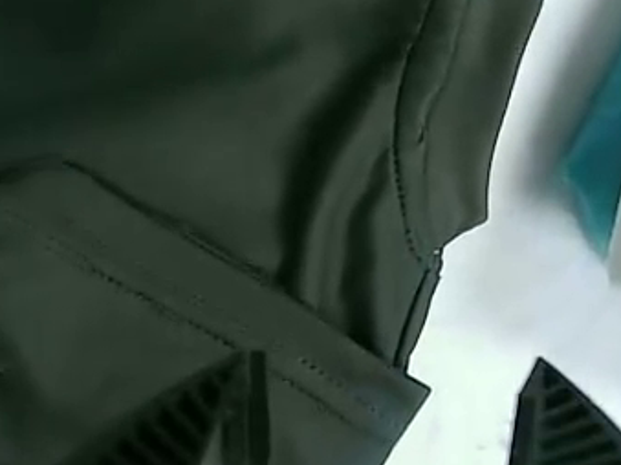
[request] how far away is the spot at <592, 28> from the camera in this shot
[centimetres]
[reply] The depth is 23.3 cm.
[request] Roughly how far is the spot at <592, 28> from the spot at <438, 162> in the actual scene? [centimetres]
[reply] Approximately 5.7 cm.
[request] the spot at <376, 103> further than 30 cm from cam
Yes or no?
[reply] no
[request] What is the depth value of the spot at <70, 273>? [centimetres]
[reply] The camera is 21.9 cm from the spot at <70, 273>.
